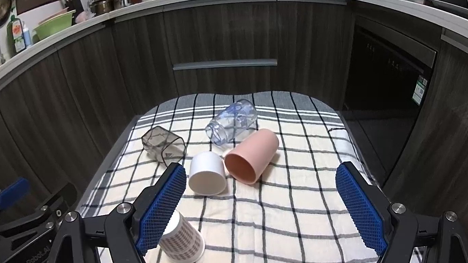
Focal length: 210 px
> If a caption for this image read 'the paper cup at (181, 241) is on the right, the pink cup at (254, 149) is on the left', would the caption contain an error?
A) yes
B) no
A)
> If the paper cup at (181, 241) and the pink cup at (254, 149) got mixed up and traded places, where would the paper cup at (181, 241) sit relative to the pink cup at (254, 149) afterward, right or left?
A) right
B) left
A)
